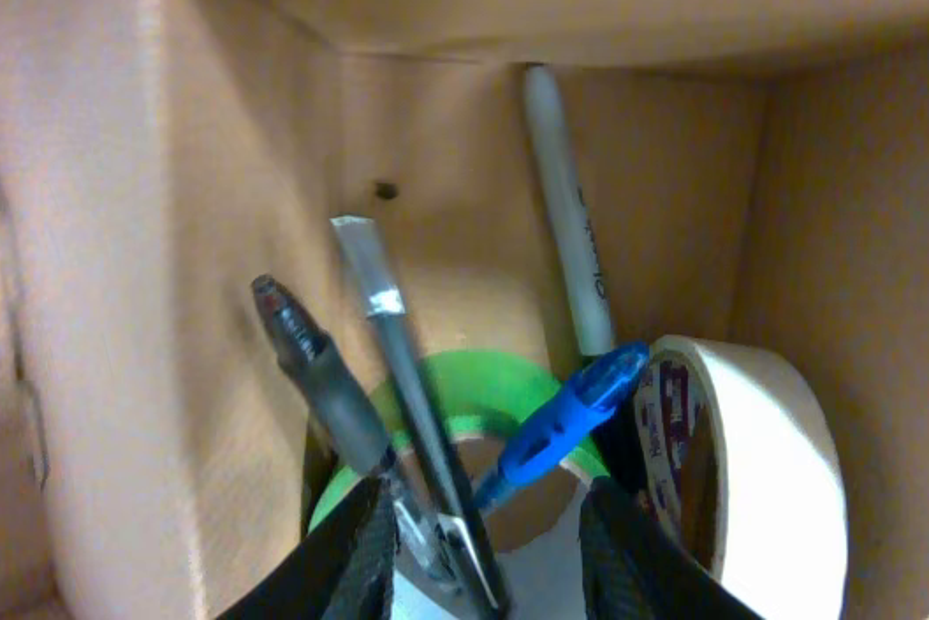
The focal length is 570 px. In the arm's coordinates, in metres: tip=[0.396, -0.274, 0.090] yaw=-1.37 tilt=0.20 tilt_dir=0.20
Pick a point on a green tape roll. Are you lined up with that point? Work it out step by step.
Green tape roll: at (491, 388)
Going straight down, the gripper lands at: (496, 334)
Error right in the picture: about -0.001 m
Error up in the picture: about -0.008 m
Picture right, in the arm's axes = (cos(yaw), sin(yaw)) = (cos(-1.37), sin(-1.37)) = (0.199, -0.980)
Picture up, in the arm's axes = (-sin(yaw), cos(yaw)) = (0.980, 0.199)
Move = error right * picture right + error up * picture up = -0.001 * (0.199, -0.980) + (-0.008) * (0.980, 0.199) = (-0.008, -0.001) m
New position = tip + move = (0.396, -0.274) + (-0.008, -0.001) = (0.388, -0.275) m
Length of the move = sqrt((-0.008)^2 + (-0.001)^2) = 0.008 m
Lined up (within 0.02 m)? 0.008 < 0.02, so yes
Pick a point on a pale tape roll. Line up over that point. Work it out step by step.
Pale tape roll: at (782, 497)
Going straight down, the gripper lands at: (496, 334)
Error right in the picture: about 0.057 m
Error up in the picture: about -0.007 m
Picture right, in the arm's axes = (cos(yaw), sin(yaw)) = (cos(-1.37), sin(-1.37)) = (0.199, -0.980)
Picture up, in the arm's axes = (-sin(yaw), cos(yaw)) = (0.980, 0.199)
Move = error right * picture right + error up * picture up = 0.057 * (0.199, -0.980) + (-0.007) * (0.980, 0.199) = (0.004, -0.057) m
New position = tip + move = (0.396, -0.274) + (0.004, -0.057) = (0.400, -0.331) m
Length of the move = sqrt(0.004^2 + (-0.057)^2) = 0.057 m
Lined up already (within 0.02 m)? 0.057 >= 0.02, so no
